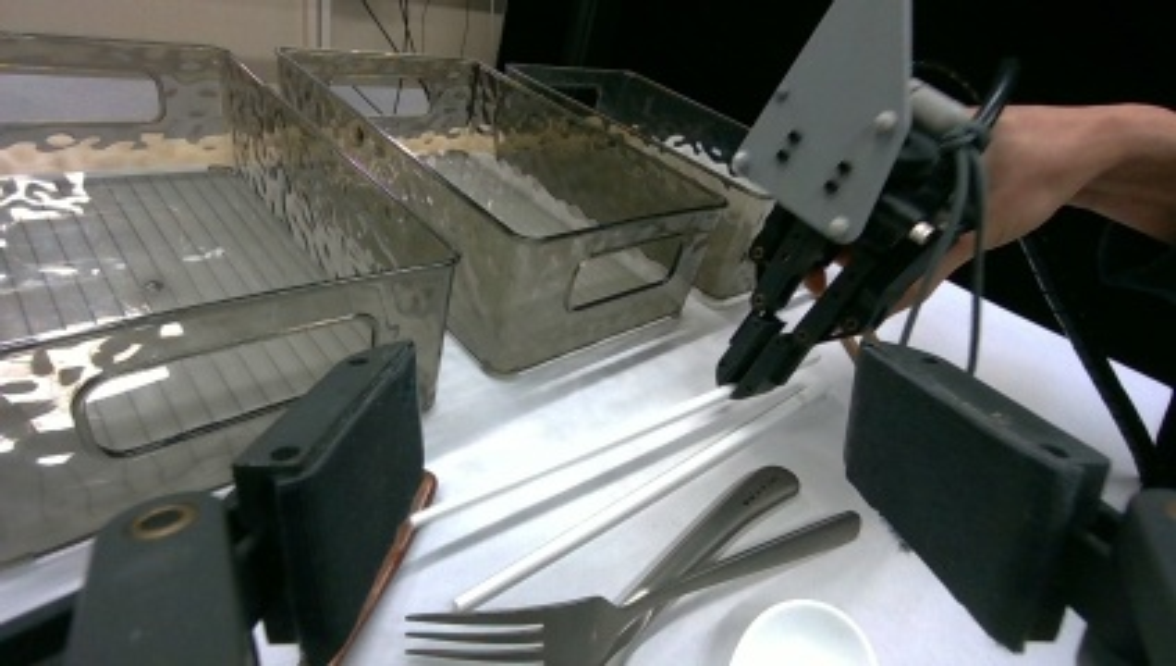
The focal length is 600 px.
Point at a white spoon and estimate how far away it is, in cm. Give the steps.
Pixel: (802, 631)
Endpoints: (744, 632), (861, 632)
Apparent span = 861 - 744 = 117 px
True span ~ 3.8 cm
Distance = focal length * true span / apparent span = 600 * 3.8 / 117 = 19.5 cm
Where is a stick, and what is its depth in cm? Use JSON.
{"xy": [672, 478], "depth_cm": 26.4}
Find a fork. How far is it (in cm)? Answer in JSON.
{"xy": [556, 634], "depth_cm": 18.2}
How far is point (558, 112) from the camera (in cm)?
43.9
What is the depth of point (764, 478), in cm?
27.2
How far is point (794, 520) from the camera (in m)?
0.263
